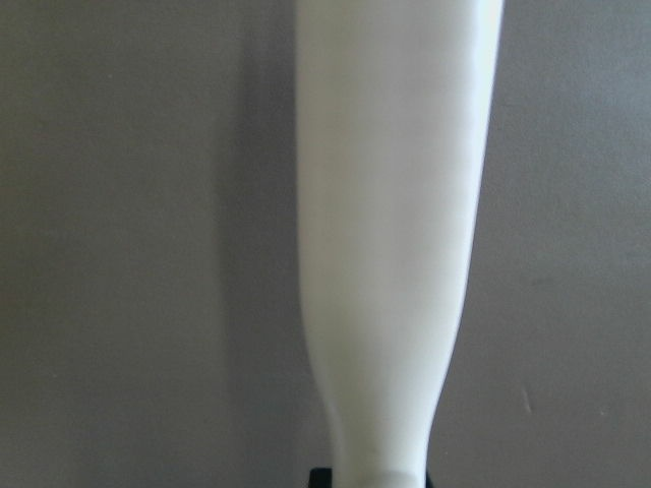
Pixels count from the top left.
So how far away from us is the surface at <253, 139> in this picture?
20.8 centimetres
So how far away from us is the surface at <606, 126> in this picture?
22.4 centimetres
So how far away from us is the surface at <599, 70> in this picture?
21.8 centimetres
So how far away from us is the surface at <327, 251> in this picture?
14.0 centimetres
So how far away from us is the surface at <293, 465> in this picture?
25.0 centimetres
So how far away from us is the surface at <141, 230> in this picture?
21.2 centimetres
